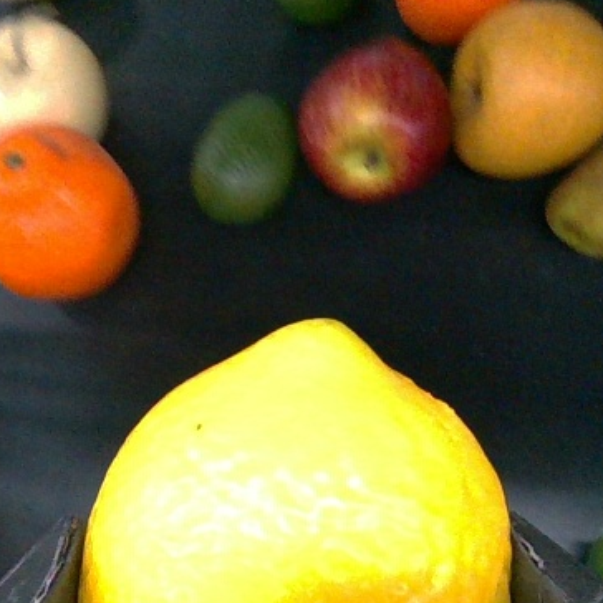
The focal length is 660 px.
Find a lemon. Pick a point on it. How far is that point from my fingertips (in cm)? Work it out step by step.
Where the fingertips would meet: at (282, 540), depth ≈ 10.0 cm
Lemon: at (289, 567), depth ≈ 7.8 cm
Forward = object depth - fingertip depth = 7.8 - 10.0 = -2.2 cm
Right of the fingertips ≈ -0.1 cm
Down from the fingertips ≈ -0.2 cm
Straight-line distance = √(forward² + right² + down²) = √((-2.2)² + (-0.1)² + (-0.2)²) = 2.2 cm
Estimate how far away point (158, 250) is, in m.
0.387
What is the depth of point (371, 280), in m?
0.360
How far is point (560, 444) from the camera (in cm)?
32.1
